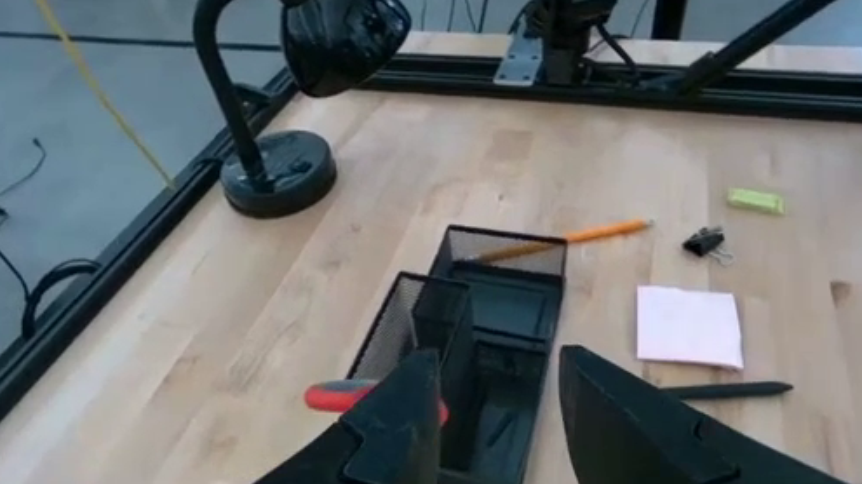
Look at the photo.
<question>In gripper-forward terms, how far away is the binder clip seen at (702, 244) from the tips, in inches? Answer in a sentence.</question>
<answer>For the fingertips to be even with the binder clip seen at (702, 244), the arm must advance 14.9 in.</answer>
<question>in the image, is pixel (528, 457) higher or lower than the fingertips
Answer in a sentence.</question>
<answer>In the image, pixel (528, 457) appears lower than the fingertips.</answer>
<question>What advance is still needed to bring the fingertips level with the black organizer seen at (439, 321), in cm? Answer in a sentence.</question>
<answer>The gripper's remaining advance to be level with the black organizer seen at (439, 321) is 26.5 cm.</answer>
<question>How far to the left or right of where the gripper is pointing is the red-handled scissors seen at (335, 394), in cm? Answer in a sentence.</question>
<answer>The lateral move that lines the hand up with the red-handled scissors seen at (335, 394) is 6.0 cm left.</answer>
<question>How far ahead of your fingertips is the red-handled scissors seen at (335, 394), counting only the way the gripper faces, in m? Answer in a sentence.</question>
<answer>Counting only the direction the gripper points, the red-handled scissors seen at (335, 394) is ahead of the jaw tips by 0.129 m.</answer>
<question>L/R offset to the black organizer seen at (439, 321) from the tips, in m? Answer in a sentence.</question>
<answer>Lining my fingers up with the black organizer seen at (439, 321) takes a sideways move of 0.013 m left.</answer>
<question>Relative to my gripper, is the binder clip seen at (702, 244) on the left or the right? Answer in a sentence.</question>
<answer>To grasp the binder clip seen at (702, 244), the jaws have to slide right.</answer>
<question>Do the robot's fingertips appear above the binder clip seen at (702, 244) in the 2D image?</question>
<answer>No.</answer>
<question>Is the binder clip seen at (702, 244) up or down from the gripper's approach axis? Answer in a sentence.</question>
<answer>For pointing at the binder clip seen at (702, 244), the required vertical shift in the end effector's frame is down.</answer>
